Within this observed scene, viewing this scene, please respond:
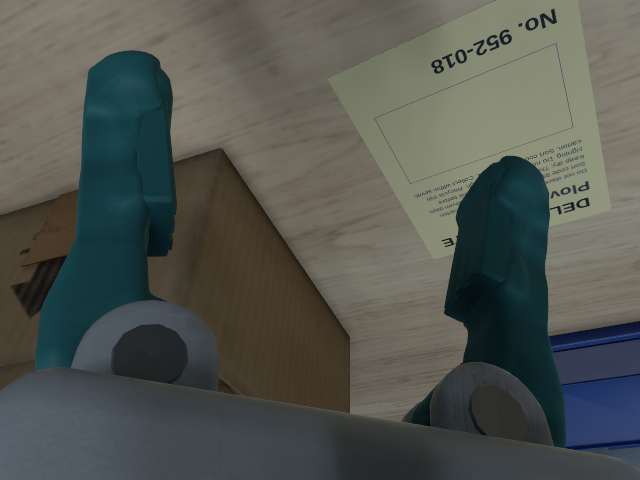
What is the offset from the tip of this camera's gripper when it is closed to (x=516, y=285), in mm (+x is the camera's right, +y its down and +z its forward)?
(35, 32, -26)

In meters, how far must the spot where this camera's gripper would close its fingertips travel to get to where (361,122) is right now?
0.133

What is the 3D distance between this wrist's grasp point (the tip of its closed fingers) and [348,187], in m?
0.162

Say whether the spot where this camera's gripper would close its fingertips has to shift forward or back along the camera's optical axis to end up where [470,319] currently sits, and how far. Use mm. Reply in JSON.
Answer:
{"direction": "back", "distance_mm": 19}

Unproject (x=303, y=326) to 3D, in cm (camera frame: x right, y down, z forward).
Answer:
(-1.0, 5.4, 31.4)

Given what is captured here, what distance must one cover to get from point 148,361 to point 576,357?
15.98 inches

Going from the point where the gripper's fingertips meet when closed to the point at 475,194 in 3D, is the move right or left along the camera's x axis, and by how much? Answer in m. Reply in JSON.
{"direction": "right", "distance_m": 0.035}

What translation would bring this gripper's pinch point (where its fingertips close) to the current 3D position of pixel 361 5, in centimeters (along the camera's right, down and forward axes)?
(1.5, -7.2, 8.4)

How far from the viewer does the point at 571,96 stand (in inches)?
9.14

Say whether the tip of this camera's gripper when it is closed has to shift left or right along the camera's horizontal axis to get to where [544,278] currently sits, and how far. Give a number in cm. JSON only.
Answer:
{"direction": "right", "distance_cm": 4.3}

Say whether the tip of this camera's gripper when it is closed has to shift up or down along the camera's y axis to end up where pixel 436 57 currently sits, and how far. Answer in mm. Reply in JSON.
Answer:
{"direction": "up", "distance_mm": 57}

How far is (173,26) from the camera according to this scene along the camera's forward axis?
215 millimetres

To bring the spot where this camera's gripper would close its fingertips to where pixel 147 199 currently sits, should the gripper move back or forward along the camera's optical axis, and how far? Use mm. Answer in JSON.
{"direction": "back", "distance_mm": 38}

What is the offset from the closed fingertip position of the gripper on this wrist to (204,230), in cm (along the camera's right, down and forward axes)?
(-5.4, 1.9, 10.7)

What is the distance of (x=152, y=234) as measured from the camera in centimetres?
9.0

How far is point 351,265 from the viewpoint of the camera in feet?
1.102

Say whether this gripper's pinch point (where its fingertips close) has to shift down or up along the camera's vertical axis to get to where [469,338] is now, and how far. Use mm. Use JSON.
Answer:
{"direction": "down", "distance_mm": 43}

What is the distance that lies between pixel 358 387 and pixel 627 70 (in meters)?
0.351

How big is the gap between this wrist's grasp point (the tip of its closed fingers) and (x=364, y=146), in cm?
14.2

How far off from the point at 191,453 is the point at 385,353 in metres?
0.396
